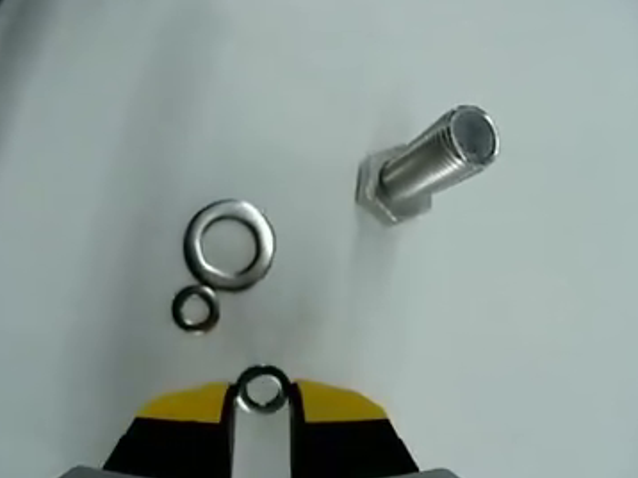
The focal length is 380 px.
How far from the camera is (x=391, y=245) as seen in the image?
158 mm

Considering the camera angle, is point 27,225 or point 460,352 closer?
point 27,225

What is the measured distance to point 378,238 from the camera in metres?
0.157

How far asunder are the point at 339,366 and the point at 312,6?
0.548 feet

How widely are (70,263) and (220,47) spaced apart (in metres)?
0.117

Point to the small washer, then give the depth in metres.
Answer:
(264, 391), 0.132 metres

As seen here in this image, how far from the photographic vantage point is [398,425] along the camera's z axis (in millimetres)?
152

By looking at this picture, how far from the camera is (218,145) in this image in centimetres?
14.8

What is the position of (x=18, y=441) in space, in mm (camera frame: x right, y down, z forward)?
(-135, 101, 118)

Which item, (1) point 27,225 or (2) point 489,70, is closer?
(1) point 27,225

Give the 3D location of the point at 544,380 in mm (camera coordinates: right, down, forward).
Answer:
(126, 77, 170)

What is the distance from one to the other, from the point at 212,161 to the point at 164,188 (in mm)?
23

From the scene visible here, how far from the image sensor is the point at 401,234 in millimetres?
159

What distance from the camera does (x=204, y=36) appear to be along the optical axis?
0.496 feet

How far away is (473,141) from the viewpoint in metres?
0.094

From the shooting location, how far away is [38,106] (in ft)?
0.438

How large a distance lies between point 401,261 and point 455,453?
0.102 meters

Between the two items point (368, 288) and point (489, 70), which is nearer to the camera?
point (368, 288)
